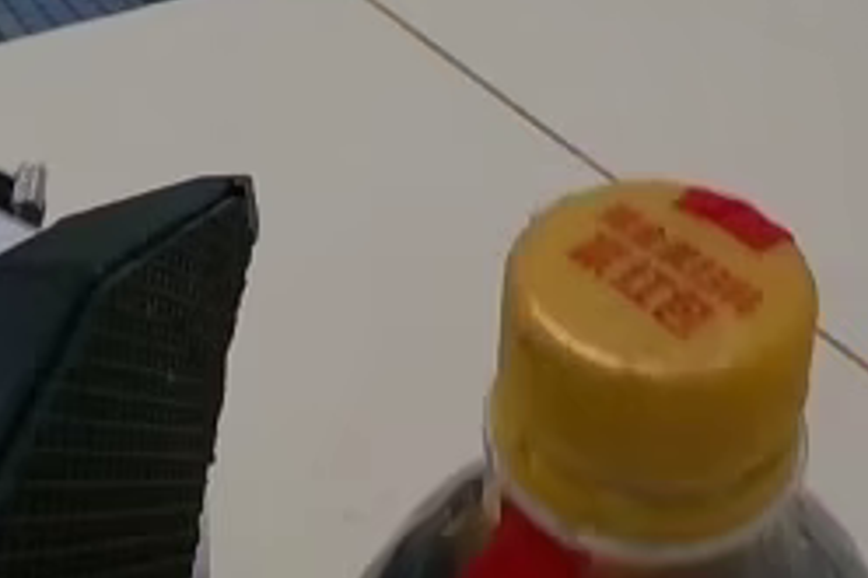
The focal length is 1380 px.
> Does a 1.1 centimetres opening suffice to grasp the yellow cap located at (645, 418) across its width? (Y/N)
N
> Where along the depth axis is the yellow cap located at (645, 418), counting from the camera (centimetres)? Round it. Say it as you would aloud.
Ten centimetres
